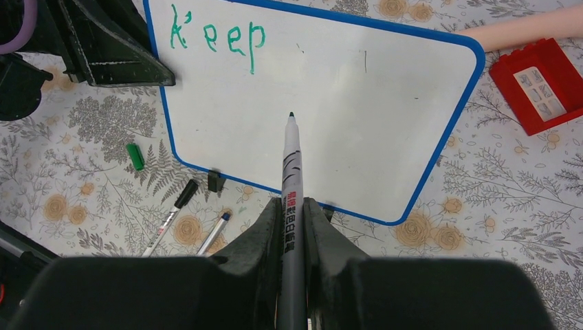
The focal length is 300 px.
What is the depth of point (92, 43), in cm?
28.2
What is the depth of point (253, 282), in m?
0.05
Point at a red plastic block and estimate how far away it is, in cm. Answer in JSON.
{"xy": [537, 78], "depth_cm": 37.3}
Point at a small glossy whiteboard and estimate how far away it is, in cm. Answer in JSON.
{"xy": [373, 79], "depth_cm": 24.9}
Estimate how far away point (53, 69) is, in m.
0.49
